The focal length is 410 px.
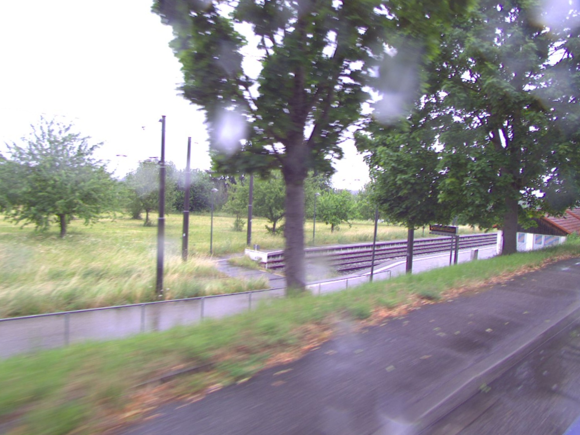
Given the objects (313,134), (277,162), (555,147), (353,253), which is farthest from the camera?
(353,253)

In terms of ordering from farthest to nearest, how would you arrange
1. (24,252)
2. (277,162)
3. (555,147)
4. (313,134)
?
(24,252)
(555,147)
(277,162)
(313,134)

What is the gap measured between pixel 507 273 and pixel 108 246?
72.3 ft

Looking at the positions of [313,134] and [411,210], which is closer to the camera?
[313,134]

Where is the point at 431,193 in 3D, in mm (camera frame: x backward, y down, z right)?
(-14820, -839, 4985)

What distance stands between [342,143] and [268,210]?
99.2 ft

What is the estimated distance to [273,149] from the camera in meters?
7.07

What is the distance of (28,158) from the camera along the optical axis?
75.0ft

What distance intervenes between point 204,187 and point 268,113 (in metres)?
71.7

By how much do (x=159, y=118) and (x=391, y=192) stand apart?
30.0 feet

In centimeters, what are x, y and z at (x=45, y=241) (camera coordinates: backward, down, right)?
(-2193, 129, -1345)

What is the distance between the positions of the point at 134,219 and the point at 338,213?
2985 centimetres

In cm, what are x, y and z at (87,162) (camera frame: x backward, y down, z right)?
(-2550, -341, -1295)

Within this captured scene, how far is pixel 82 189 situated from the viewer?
78.4 feet

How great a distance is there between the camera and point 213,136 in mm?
6383

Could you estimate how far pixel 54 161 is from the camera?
23300 mm

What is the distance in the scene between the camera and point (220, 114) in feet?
20.6

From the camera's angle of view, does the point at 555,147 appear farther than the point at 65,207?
No

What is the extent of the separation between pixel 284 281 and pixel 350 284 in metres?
3.72

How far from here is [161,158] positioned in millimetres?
15533

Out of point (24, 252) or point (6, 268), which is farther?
point (24, 252)

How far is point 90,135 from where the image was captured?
25.7 m

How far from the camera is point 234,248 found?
30.8 meters
